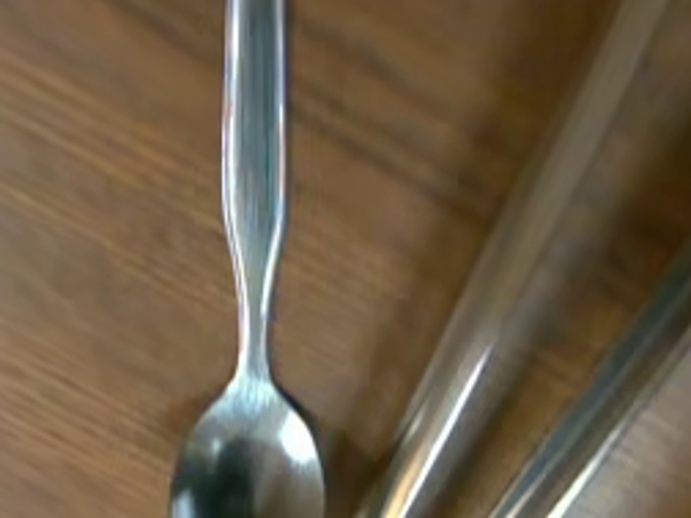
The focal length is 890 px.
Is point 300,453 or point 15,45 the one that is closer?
point 15,45

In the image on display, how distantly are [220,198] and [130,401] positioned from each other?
0.136ft

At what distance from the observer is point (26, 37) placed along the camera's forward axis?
0.430ft

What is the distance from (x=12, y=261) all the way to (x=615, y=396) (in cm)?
10.3

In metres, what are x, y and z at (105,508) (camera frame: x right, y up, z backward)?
(-0.045, -0.047, -0.163)

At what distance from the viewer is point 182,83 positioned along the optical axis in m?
0.133

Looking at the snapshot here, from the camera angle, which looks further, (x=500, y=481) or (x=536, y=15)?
(x=500, y=481)

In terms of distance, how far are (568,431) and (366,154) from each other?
0.195ft

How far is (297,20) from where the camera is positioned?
5.09 inches

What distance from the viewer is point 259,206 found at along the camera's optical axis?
14.0 cm

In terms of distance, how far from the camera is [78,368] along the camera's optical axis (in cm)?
15.2

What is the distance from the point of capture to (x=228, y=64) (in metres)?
0.132

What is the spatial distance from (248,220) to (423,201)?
2.8 centimetres

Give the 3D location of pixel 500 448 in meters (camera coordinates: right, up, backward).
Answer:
(0.026, -0.033, -0.155)

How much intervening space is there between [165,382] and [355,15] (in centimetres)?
6.9

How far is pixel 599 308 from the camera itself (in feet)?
0.475

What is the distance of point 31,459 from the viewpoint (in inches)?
6.28

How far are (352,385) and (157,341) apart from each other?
0.034 meters

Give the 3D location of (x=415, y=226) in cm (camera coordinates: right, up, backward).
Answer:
(1.1, 0.5, -14.0)

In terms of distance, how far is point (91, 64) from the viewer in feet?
0.435
